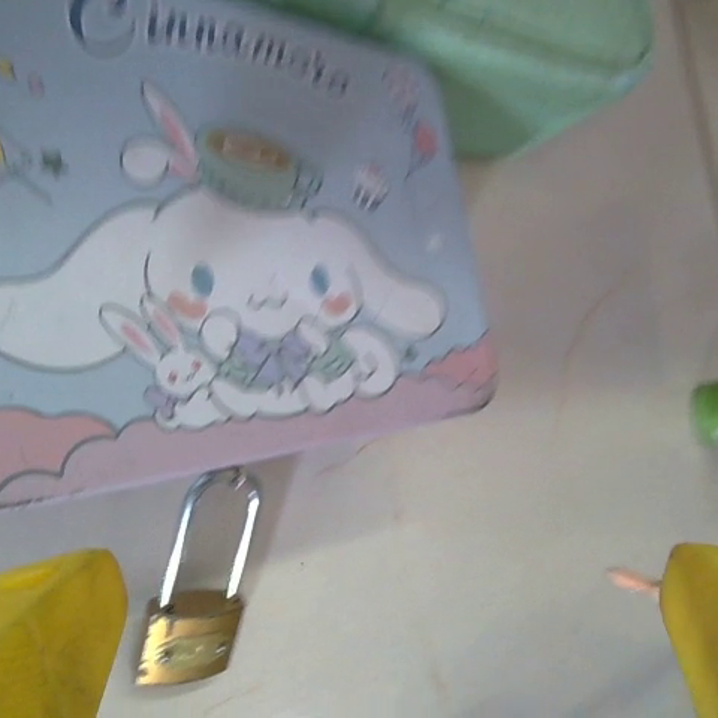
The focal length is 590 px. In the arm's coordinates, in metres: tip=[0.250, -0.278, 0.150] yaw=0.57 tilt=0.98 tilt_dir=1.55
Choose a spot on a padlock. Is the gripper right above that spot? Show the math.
Padlock: at (193, 624)
Where the gripper would land: (138, 553)
Error right in the image: about 0.013 m
Error up in the image: about -0.021 m
Image right, in the arm's axes = (cos(yaw), sin(yaw)) = (cos(0.57), sin(0.57)) = (0.842, 0.540)
Image up, in the arm's axes = (-sin(yaw), cos(yaw)) = (-0.540, 0.842)
Move = error right * image right + error up * image up = 0.013 * (0.842, 0.540) + (-0.021) * (-0.540, 0.842) = (0.022, -0.011) m
Target = tip + move = (0.250, -0.278) + (0.022, -0.011) = (0.272, -0.289) m
Distance to move = sqrt(0.022^2 + (-0.011)^2) = 0.025 m
Lined up (within 0.02 m)? 0.025 >= 0.02, so no
